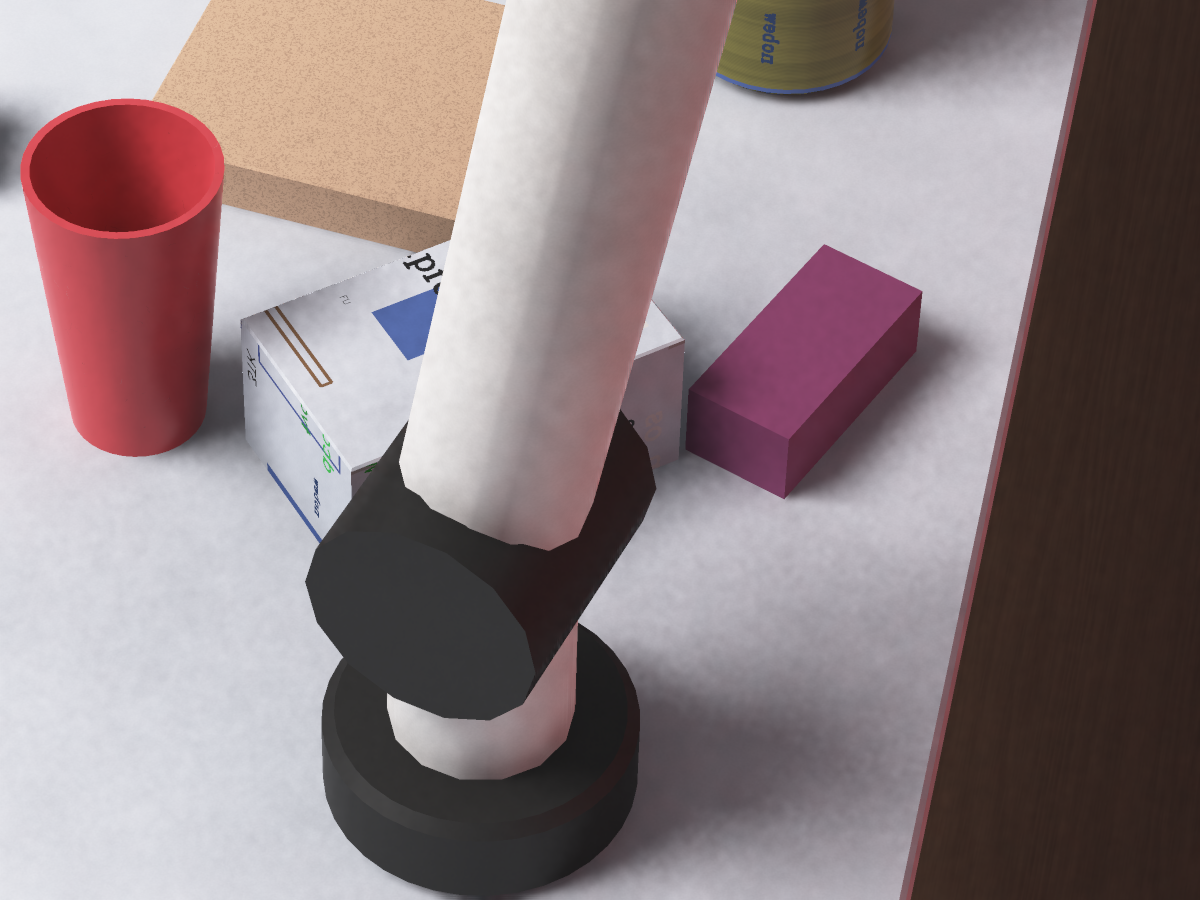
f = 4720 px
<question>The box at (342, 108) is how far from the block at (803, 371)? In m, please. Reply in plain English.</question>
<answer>It's about 0.21 m.</answer>
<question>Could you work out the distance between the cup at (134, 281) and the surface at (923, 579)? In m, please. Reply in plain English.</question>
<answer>About 0.28 m.</answer>
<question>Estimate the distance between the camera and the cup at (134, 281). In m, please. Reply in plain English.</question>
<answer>1.52 m, roughly.</answer>
